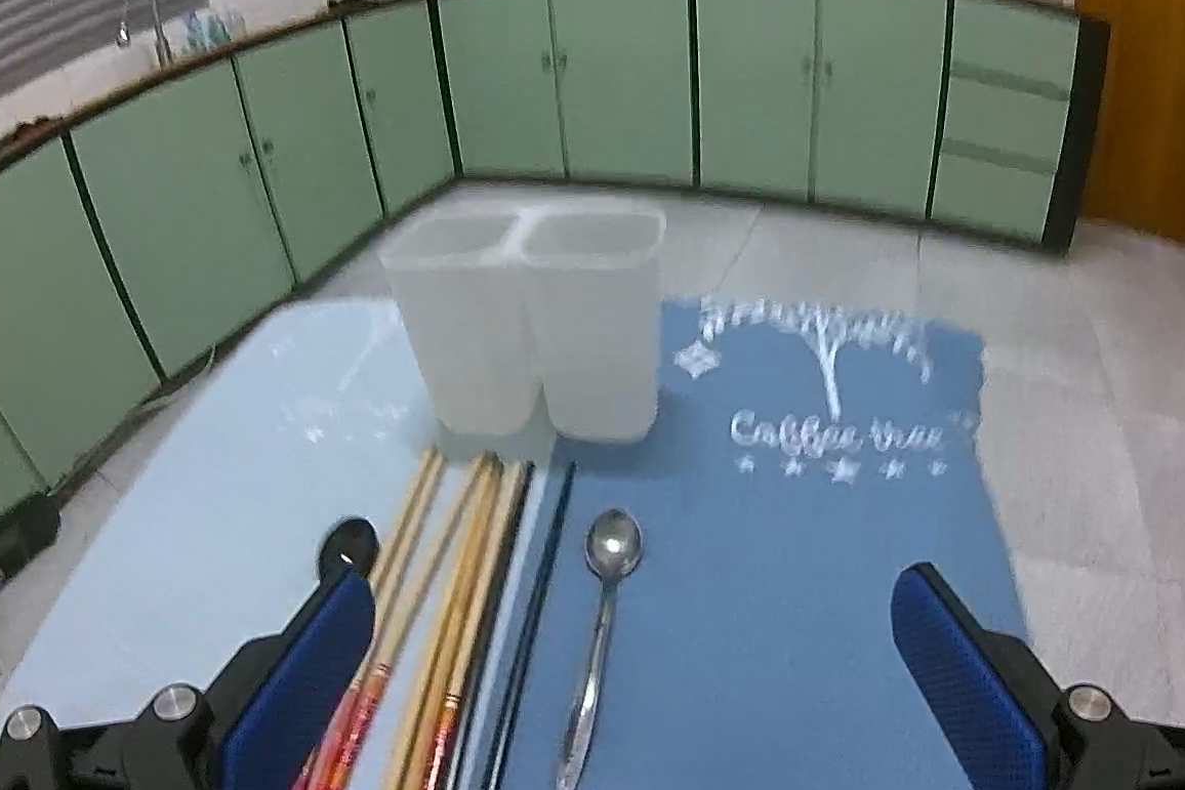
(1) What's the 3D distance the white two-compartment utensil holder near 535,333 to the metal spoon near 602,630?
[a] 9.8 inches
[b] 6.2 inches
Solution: b
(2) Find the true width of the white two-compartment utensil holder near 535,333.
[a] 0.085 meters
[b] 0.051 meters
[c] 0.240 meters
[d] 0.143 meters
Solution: d
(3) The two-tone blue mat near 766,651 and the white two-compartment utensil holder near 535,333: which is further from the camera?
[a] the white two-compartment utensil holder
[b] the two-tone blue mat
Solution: a
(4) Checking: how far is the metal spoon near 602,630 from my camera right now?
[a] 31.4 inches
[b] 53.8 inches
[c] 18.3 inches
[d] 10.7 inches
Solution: d
